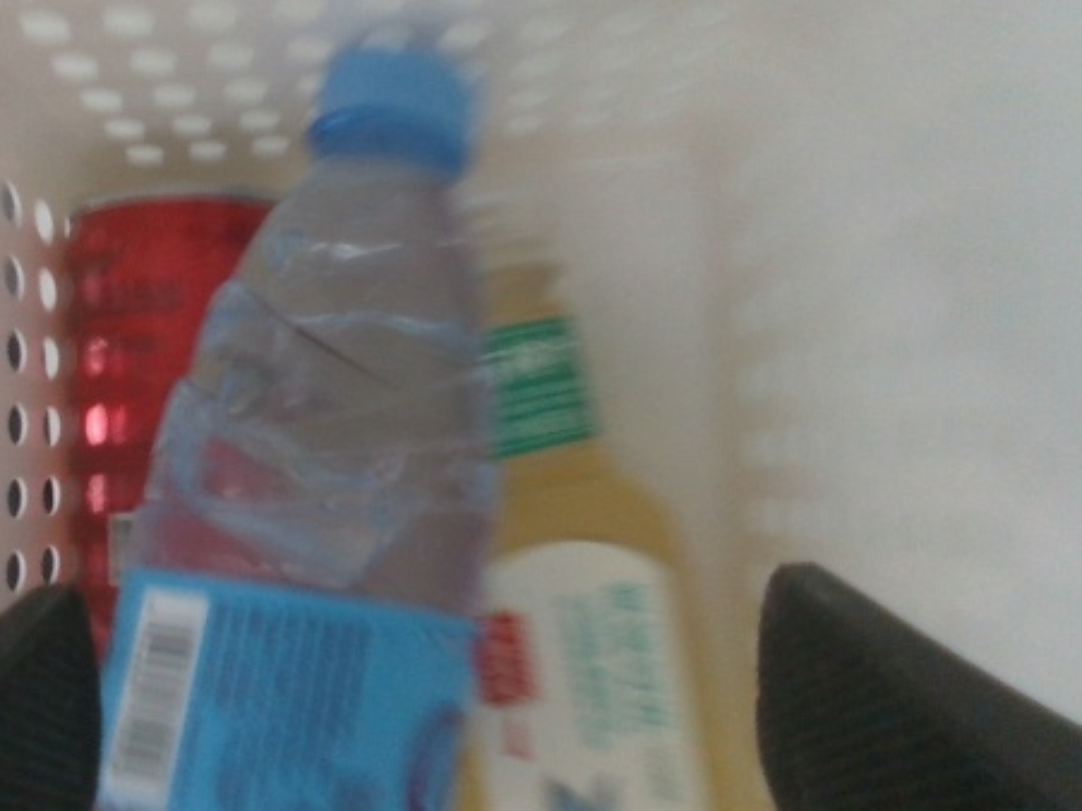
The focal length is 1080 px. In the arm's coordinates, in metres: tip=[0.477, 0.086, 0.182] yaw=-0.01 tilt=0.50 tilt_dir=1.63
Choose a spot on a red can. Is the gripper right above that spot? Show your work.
Red can: at (140, 308)
Spot straight below the gripper: (440, 597)
Gap right in the picture ≈ -0.070 m
Gap up in the picture ≈ 0.065 m
Picture right, in the arm's axes = (cos(yaw), sin(yaw)) = (cos(-0.01), sin(-0.01)) = (1.000, -0.010)
Picture up, in the arm's axes = (-sin(yaw), cos(yaw)) = (0.010, 1.000)
Move = gap right × picture right + gap up × picture up = -0.070 × (1.000, -0.010) + 0.065 × (0.010, 1.000) = (-0.069, 0.066) m
Target = tip + move = (0.477, 0.086) + (-0.069, 0.066) = (0.408, 0.152) m
Distance to move = √((-0.069)² + 0.066²) = 0.095 m
Lined up (within 0.02 m)? 0.095 ≥ 0.02, so no
